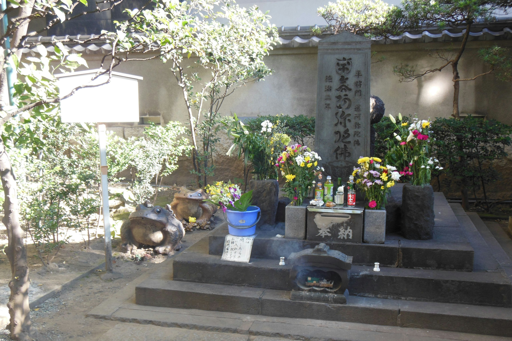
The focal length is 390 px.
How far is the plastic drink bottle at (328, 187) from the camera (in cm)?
491.8
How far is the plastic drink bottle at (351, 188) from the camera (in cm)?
485.2
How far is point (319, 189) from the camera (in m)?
4.906
